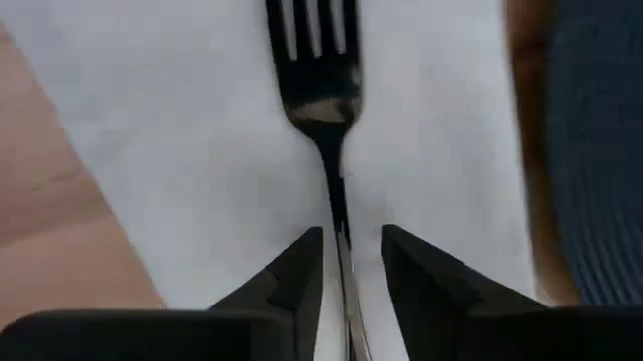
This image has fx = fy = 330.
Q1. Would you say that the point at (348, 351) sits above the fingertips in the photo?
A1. no

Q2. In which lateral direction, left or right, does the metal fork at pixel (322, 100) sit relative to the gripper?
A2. left

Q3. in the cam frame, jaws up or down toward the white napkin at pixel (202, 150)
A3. up

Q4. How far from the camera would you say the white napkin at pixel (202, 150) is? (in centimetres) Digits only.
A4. 11.0

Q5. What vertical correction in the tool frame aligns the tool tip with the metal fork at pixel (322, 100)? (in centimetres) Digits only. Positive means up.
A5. 4.5

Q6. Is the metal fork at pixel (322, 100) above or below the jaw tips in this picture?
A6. above

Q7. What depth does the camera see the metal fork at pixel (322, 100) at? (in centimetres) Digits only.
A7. 10.3

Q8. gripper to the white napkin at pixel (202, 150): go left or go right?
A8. left

